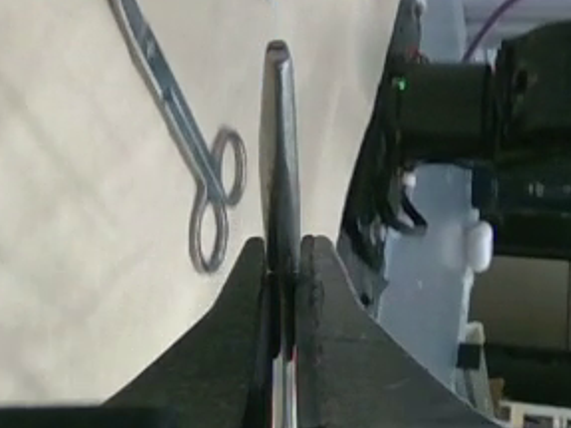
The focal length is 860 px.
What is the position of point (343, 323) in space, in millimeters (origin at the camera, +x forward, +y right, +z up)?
(102, 7, -13)

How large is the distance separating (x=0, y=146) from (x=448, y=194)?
0.675 metres

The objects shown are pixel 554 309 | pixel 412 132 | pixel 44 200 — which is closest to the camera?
pixel 44 200

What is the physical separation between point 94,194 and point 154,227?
3.6 cm

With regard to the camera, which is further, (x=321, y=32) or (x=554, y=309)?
(x=554, y=309)

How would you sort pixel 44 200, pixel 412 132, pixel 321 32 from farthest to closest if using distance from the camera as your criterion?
pixel 412 132 > pixel 321 32 > pixel 44 200

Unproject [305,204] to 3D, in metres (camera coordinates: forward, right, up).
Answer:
(0.390, 0.009, 0.005)

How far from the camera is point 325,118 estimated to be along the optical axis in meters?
0.404

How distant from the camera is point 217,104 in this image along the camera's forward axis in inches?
11.57

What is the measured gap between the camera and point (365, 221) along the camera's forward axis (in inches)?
19.46

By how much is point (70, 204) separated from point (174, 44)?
7.0 cm

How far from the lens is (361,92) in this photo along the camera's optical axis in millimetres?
464

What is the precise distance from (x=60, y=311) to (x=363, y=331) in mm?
129

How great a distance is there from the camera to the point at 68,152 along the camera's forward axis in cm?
20.8

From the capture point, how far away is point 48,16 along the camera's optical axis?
0.196m

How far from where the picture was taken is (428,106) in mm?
505

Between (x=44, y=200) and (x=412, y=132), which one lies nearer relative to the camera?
(x=44, y=200)

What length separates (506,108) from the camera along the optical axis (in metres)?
0.483

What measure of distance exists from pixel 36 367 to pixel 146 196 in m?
0.063

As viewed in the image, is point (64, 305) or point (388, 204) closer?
point (64, 305)

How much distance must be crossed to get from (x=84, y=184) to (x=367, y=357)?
13.9 cm

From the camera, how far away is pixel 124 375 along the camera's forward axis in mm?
244

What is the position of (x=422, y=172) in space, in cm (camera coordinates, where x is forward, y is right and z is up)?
(68.0, 10.8, 3.4)
